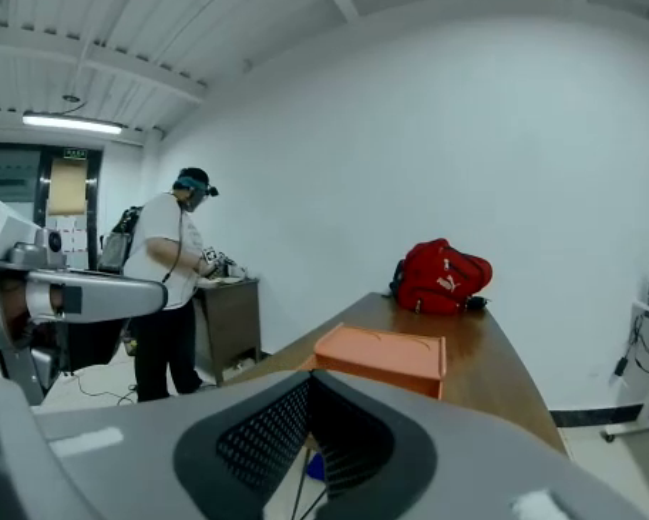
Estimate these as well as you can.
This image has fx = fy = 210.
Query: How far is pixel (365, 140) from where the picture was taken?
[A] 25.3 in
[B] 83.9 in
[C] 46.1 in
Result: C
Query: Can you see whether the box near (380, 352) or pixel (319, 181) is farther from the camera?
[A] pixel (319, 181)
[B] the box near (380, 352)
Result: A
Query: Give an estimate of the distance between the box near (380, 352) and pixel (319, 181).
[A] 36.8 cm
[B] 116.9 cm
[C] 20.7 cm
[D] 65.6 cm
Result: B
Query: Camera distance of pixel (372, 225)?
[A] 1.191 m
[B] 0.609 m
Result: A
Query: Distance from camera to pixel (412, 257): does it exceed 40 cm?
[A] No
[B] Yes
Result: B
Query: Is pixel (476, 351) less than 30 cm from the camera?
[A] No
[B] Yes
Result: A
